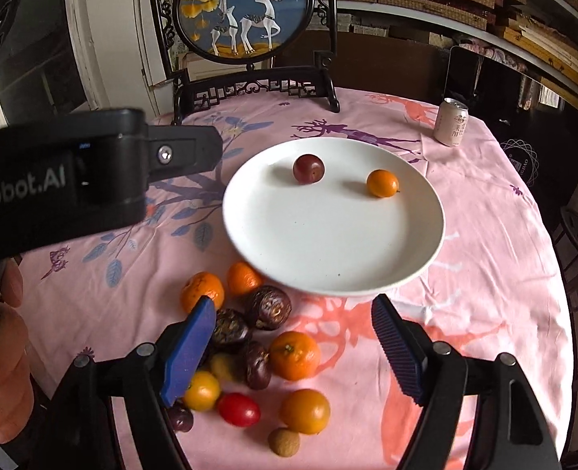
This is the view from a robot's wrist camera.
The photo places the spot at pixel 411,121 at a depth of 477mm.
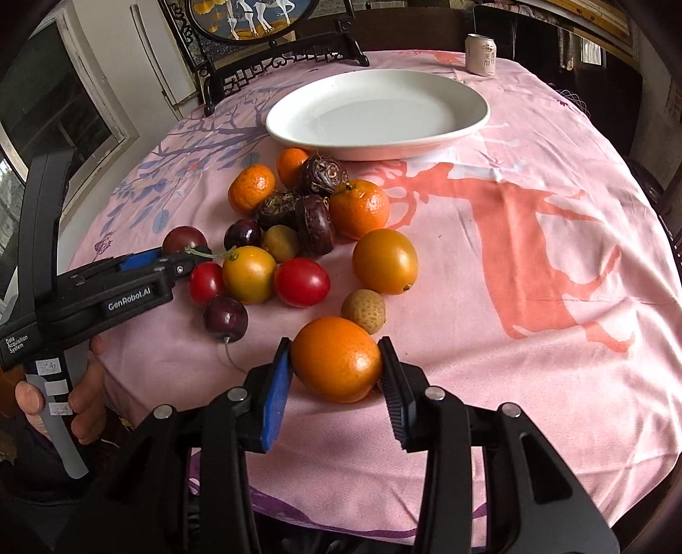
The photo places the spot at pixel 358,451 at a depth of 104mm.
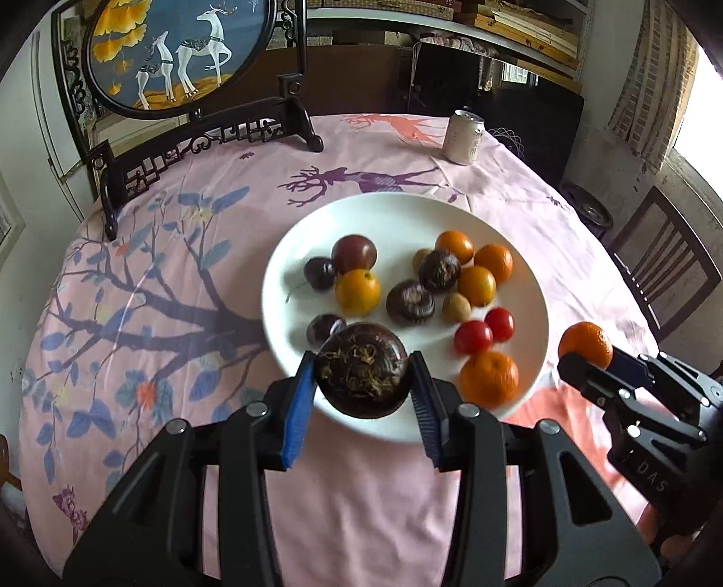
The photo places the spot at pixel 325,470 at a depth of 164mm.
